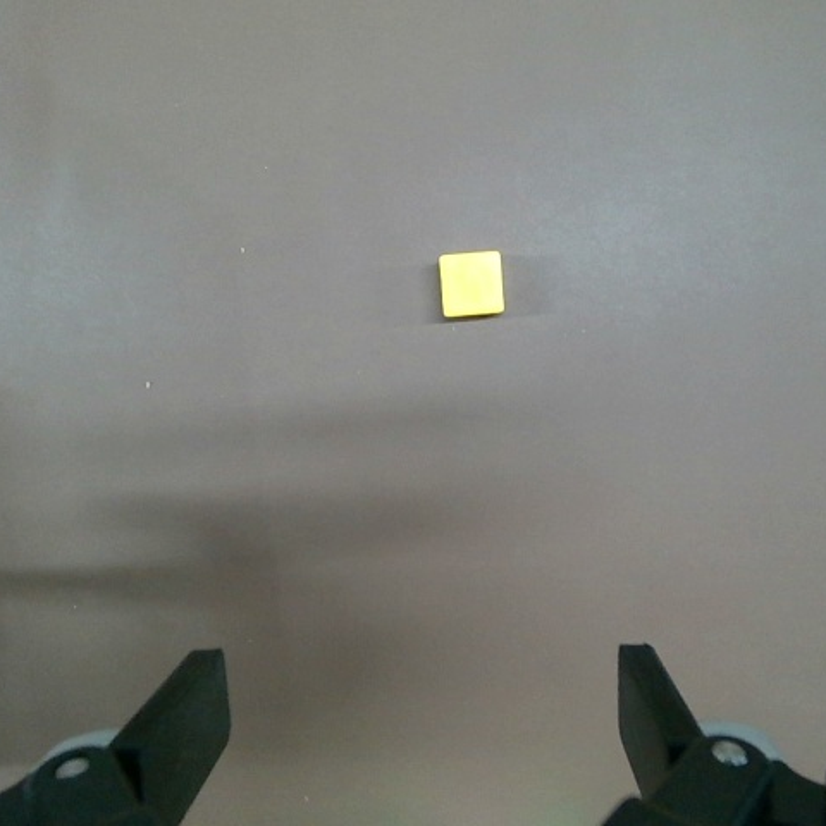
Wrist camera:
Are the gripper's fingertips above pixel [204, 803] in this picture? Yes
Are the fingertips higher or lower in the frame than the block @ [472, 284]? Lower
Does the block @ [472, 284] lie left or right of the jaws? Right
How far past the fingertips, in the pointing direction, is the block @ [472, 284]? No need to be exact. About 40 cm
